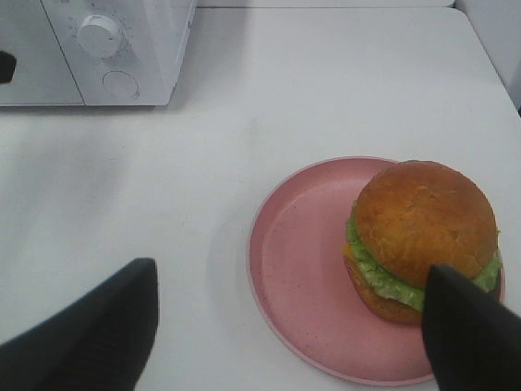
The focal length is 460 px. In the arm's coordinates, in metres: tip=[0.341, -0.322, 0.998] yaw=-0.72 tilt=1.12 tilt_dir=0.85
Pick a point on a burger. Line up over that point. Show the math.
Burger: pixel (425, 223)
Spot straight below the gripper: below the picture
Gap right in the picture ≈ 0.091 m
Gap up in the picture ≈ 0.131 m
Picture right, in the arm's axes = (cos(yaw), sin(yaw)) = (cos(-0.72), sin(-0.72)) = (0.752, -0.659)
Picture up, in the arm's axes = (-sin(yaw), cos(yaw)) = (0.659, 0.752)
Move = gap right × picture right + gap up × picture up = 0.091 × (0.752, -0.659) + 0.131 × (0.659, 0.752) = (0.155, 0.039) m
New position = tip + move = (0.341, -0.322) + (0.155, 0.039) = (0.496, -0.283) m
Distance to move = √(0.155² + 0.039²) = 0.160 m
Lined up before moving (within 0.02 m)? 0.160 ≥ 0.02, so no
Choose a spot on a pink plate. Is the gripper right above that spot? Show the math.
Pink plate: pixel (296, 247)
Spot straight below the gripper: below the picture
Gap right in the picture ≈ 0.007 m
Gap up in the picture ≈ 0.172 m
Picture right, in the arm's axes = (cos(yaw), sin(yaw)) = (cos(-0.72), sin(-0.72)) = (0.752, -0.659)
Picture up, in the arm's axes = (-sin(yaw), cos(yaw)) = (0.659, 0.752)
Move = gap right × picture right + gap up × picture up = 0.007 × (0.752, -0.659) + 0.172 × (0.659, 0.752) = (0.119, 0.125) m
New position = tip + move = (0.341, -0.322) + (0.119, 0.125) = (0.460, -0.197) m
Distance to move = √(0.119² + 0.125²) = 0.173 m
Lined up (within 0.02 m)? 0.173 ≥ 0.02, so no
